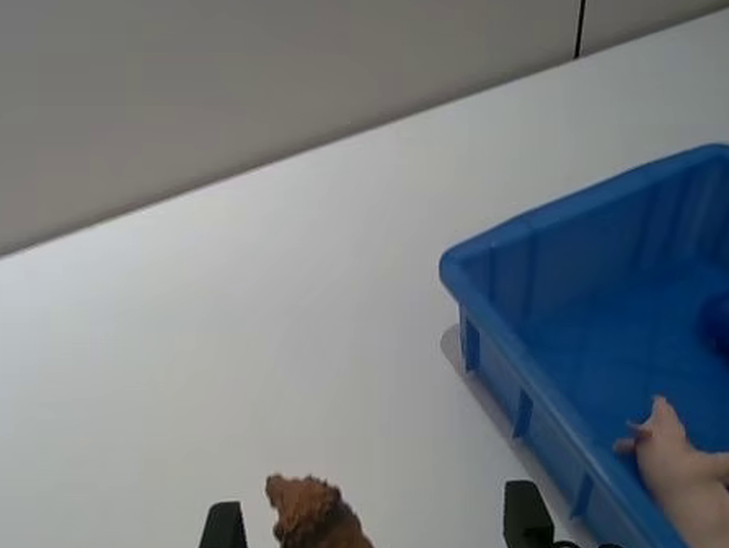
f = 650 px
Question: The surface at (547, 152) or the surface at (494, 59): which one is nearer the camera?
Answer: The surface at (547, 152) is nearer.

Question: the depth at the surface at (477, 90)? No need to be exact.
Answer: Looks like 55 cm.

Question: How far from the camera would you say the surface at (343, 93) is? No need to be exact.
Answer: About 50 cm.

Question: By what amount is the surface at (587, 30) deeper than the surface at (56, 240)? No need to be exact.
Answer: 13 cm farther.

